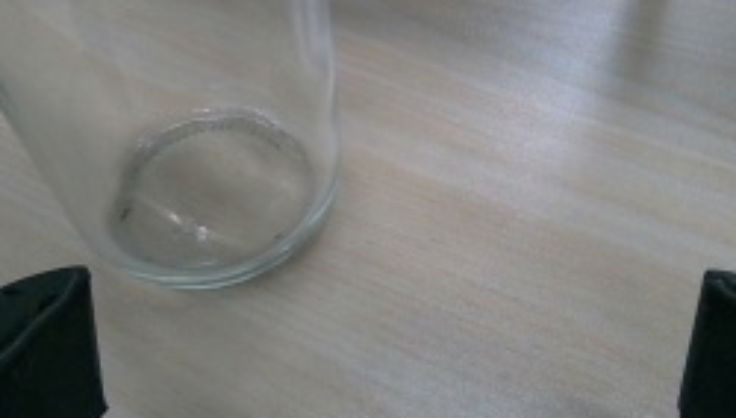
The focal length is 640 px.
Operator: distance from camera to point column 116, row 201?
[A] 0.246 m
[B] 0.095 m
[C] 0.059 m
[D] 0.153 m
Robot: [D] 0.153 m
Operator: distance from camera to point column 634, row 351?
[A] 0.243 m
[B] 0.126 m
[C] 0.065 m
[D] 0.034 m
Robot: [B] 0.126 m
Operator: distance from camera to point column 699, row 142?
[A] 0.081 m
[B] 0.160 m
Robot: [B] 0.160 m
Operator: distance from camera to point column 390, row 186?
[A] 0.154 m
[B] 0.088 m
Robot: [A] 0.154 m
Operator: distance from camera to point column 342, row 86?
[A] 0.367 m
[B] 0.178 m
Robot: [B] 0.178 m
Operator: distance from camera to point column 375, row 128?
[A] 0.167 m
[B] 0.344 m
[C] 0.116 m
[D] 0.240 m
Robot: [A] 0.167 m
